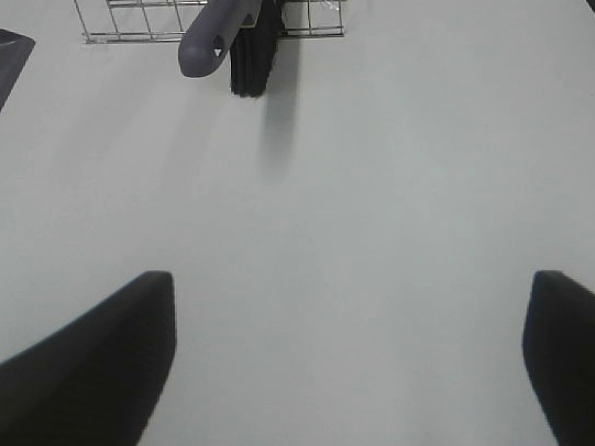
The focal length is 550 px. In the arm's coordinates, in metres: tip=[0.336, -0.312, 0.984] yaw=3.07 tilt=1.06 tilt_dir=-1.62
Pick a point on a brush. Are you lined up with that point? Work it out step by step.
Brush: pixel (235, 4)
Going straight down, the gripper lands: below the picture
Offset right in the picture ~ -0.090 m
Offset up in the picture ~ 0.328 m
Picture right, in the arm's axes = (cos(yaw), sin(yaw)) = (cos(3.07), sin(3.07)) = (-0.997, 0.072)
Picture up, in the arm's axes = (-sin(yaw), cos(yaw)) = (-0.072, -0.997)
Move = offset right * picture right + offset up * picture up = -0.090 * (-0.997, 0.072) + 0.328 * (-0.072, -0.997) = (0.066, -0.333) m
Goal = tip + move = (0.336, -0.312) + (0.066, -0.333) = (0.402, -0.645) m
Length of the move = sqrt(0.066**2 + (-0.333)**2) = 0.339 m
Lined up (within 0.02 m)? 0.339 >= 0.02, so no
